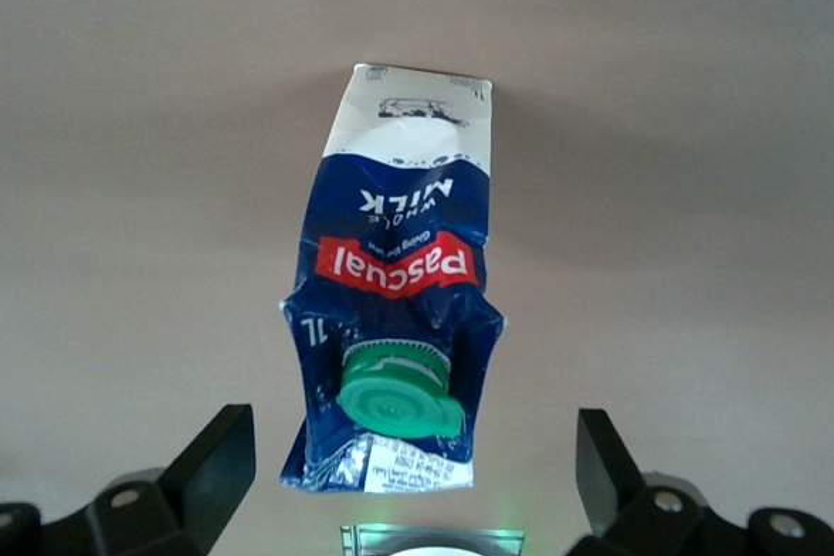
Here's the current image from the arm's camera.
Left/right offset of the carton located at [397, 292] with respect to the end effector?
0.7 centimeters to the left
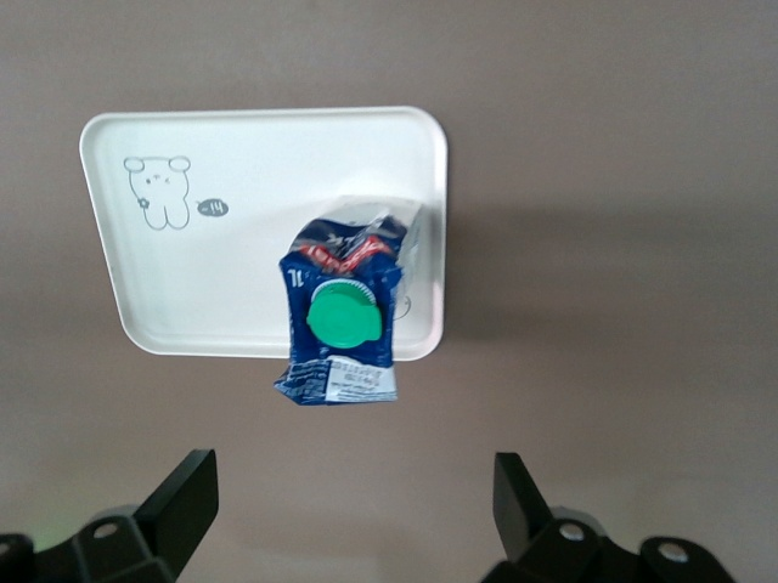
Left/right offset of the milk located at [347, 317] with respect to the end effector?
1.3 centimeters to the left
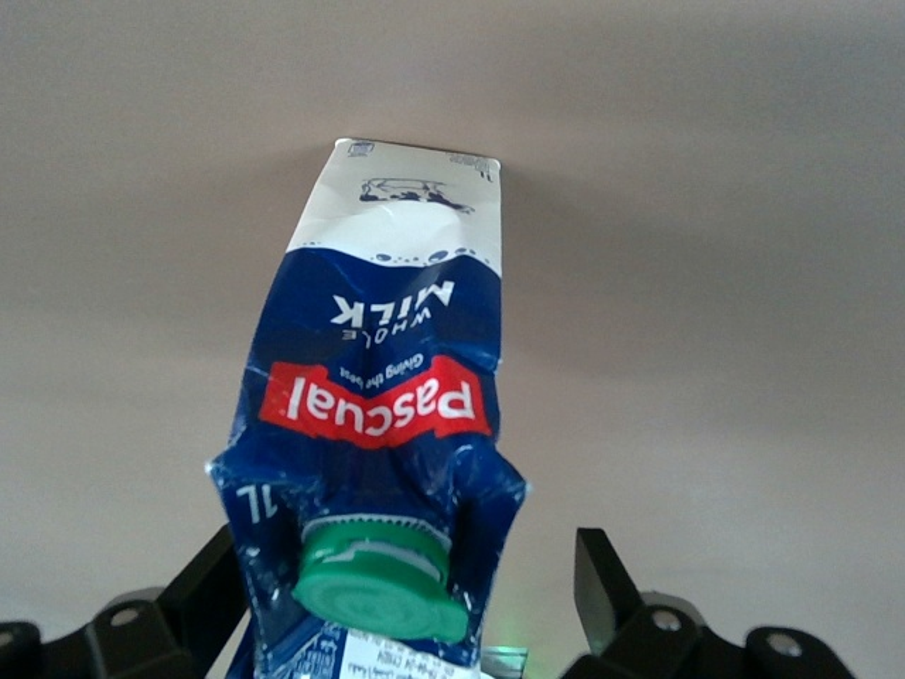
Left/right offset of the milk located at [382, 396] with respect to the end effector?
0.6 centimeters to the left
